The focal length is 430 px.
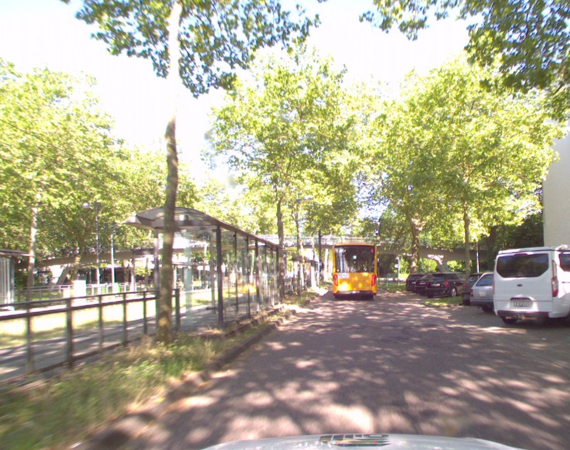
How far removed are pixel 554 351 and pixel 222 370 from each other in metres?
5.91

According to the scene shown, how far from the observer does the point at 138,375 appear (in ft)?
18.4

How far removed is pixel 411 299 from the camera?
24.0 m

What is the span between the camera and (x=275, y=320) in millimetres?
13033

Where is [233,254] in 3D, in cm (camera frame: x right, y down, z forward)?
(-123, 77, 1108)

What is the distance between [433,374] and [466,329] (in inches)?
217

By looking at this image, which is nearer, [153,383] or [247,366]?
[153,383]

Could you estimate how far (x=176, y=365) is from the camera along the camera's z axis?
5974 mm

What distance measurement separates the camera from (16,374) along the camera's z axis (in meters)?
5.87

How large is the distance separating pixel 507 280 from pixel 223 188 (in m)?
40.5

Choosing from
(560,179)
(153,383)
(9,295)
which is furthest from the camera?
(560,179)

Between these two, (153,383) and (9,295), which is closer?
(153,383)

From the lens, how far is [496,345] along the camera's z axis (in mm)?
8170

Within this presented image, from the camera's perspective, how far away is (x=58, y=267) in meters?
58.8

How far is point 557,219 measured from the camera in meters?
34.5

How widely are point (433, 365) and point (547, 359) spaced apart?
2026mm

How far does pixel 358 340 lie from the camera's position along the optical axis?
31.1 ft

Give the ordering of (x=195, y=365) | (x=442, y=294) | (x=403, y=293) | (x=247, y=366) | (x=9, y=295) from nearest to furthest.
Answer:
(x=195, y=365) < (x=247, y=366) < (x=9, y=295) < (x=442, y=294) < (x=403, y=293)

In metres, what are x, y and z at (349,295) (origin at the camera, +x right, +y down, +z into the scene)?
(3.78, 4.05, 24.14)

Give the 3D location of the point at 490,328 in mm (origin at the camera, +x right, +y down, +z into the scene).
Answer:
(5463, 2690, 10492)

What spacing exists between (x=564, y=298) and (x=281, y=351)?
7.02 meters

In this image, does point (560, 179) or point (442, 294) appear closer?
point (442, 294)

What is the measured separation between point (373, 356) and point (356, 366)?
0.79m
